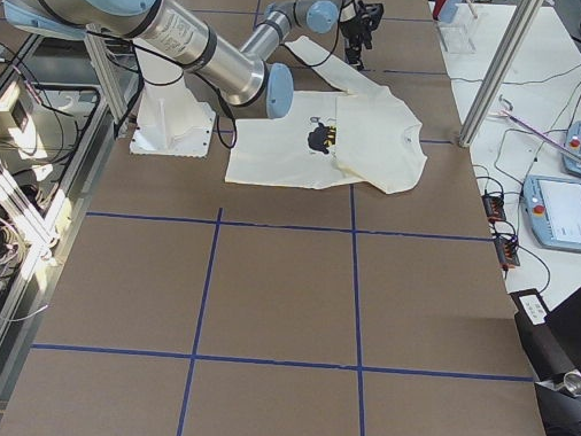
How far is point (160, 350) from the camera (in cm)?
103.1
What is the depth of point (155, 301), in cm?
110.8
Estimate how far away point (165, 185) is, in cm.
134.1
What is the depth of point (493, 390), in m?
0.977
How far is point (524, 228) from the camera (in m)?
1.366
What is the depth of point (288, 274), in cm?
115.4
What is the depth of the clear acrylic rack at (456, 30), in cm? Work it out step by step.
Edges: (456, 5), (456, 54)
Physical span ~ 21.0 cm
Span in pixels = 54 - 5 = 49 px
Focal length ~ 420 px
Distance from the camera = focal length * physical span / span in pixels = 420 * 21.0 / 49 = 180.0 cm
